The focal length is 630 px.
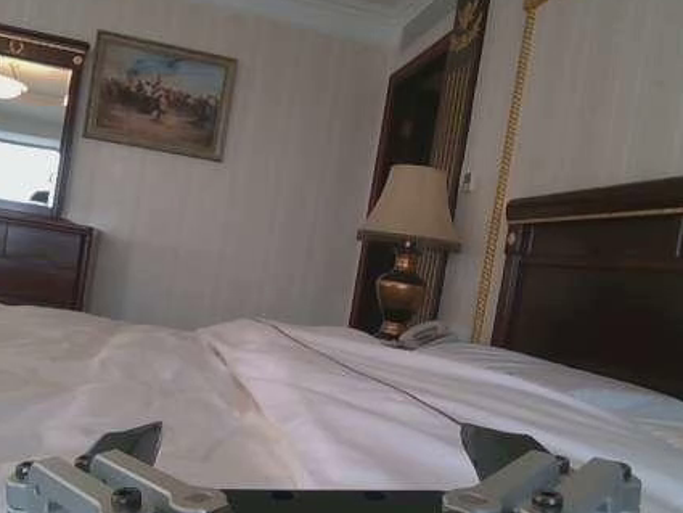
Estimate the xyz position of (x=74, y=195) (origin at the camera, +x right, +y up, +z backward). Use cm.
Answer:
(-153.1, 35.2, -350.7)

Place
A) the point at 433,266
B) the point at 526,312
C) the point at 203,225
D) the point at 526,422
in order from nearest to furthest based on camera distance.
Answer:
the point at 526,422, the point at 526,312, the point at 433,266, the point at 203,225

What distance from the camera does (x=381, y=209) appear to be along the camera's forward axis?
8.667 feet

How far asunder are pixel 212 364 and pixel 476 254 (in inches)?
64.58

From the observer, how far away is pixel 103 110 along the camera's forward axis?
3.540 metres

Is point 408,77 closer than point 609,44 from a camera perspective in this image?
No

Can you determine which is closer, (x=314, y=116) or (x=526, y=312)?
(x=526, y=312)

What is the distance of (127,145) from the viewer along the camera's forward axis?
3.585 metres

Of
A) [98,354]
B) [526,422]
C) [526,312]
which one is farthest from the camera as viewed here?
[526,312]

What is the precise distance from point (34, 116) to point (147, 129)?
620mm

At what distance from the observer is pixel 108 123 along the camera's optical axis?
3.550 meters

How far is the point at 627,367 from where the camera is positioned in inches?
66.23

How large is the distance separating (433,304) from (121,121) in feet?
6.816

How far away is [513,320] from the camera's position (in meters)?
2.188

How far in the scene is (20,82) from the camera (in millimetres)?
3385

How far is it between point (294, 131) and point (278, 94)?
240 mm

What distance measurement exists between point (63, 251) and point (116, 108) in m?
0.985

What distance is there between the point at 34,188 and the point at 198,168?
3.071 ft

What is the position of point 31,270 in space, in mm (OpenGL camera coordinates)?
(-1534, -70, -2984)

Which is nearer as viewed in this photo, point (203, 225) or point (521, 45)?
point (521, 45)

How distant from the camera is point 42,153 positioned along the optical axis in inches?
135.25

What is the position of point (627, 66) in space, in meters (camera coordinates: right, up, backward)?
(0.831, 0.552, -1.945)

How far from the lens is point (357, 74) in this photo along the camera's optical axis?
398.6cm
